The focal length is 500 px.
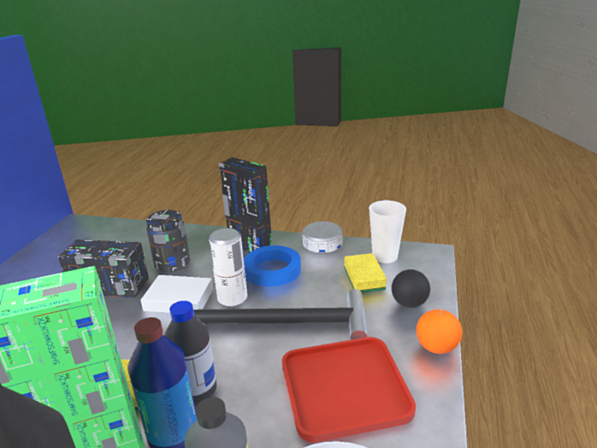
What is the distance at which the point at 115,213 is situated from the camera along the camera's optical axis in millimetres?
2648

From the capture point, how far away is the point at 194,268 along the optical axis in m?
1.010

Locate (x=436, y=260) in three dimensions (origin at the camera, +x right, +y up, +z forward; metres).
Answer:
(0.277, -0.073, 1.002)

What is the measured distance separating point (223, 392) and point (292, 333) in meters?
0.156

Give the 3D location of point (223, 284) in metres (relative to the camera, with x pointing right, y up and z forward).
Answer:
(-0.129, -0.104, 0.870)

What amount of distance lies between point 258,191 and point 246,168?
0.050m

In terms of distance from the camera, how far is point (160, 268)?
99.7 centimetres

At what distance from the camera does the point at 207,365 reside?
0.690 meters

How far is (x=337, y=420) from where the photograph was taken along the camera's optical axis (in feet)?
2.177

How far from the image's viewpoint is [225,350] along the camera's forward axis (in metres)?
0.797

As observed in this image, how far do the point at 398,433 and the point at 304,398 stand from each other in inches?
5.36

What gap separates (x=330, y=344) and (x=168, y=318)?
0.292 m

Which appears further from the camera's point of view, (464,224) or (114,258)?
(464,224)

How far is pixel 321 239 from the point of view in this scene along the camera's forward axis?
102.5 cm

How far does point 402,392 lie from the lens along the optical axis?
0.701 m

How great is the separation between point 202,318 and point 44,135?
0.625 meters

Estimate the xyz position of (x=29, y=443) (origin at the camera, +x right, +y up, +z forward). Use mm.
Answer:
(-187, -152, 353)

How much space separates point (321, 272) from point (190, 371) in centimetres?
37.4

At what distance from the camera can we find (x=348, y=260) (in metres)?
0.965
